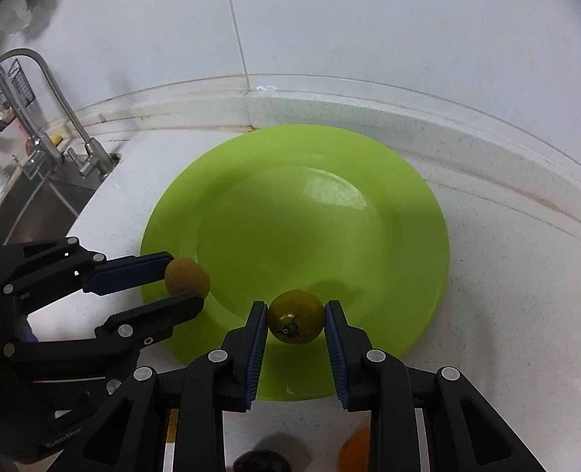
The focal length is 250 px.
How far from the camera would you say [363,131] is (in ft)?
0.71

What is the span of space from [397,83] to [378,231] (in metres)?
0.13

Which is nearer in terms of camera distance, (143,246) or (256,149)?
(143,246)

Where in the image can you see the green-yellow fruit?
(296, 316)

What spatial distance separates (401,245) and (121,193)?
283mm

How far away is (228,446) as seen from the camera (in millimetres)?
108

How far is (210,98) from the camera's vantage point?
24.2cm

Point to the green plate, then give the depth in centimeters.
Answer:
(374, 187), 18.4 centimeters

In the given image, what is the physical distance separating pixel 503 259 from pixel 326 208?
0.504ft

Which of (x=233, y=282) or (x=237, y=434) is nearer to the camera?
(x=237, y=434)

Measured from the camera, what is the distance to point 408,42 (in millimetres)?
139

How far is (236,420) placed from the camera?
0.385ft

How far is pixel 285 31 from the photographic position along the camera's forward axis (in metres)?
0.17

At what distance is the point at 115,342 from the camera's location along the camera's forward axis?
0.08 metres

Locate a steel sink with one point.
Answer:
(33, 208)

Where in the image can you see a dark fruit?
[262,469]

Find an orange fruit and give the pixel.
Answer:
(354,461)

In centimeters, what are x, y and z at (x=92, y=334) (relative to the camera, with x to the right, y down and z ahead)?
(-16.6, 8.1, 15.2)

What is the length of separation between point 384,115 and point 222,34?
173mm

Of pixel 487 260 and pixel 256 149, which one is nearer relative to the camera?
pixel 487 260

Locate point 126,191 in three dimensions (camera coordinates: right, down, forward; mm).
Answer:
(-185, -51, 240)

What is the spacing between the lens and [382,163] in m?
0.19
